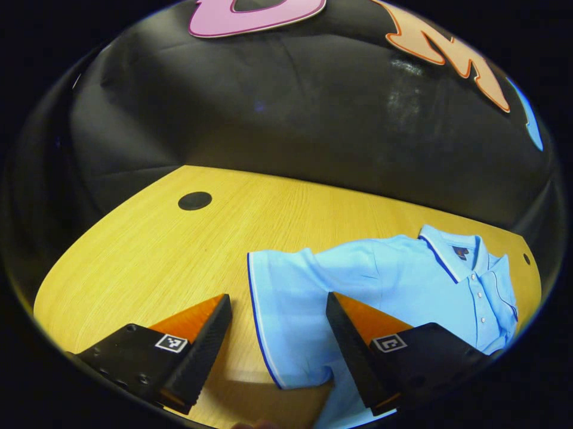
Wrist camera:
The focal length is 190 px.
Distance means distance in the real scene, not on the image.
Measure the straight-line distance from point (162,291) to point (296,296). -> Best guess: 12 cm.
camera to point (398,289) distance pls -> 15 cm, roughly.
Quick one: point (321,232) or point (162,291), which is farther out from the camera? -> Point (321,232) is more distant.
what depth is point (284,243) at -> 19 cm from the camera.
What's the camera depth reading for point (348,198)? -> Approximately 29 cm.
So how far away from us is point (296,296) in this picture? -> Somewhere near 14 cm.
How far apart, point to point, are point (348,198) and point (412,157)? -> 14 cm or so.
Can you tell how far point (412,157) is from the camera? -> 26 cm from the camera.
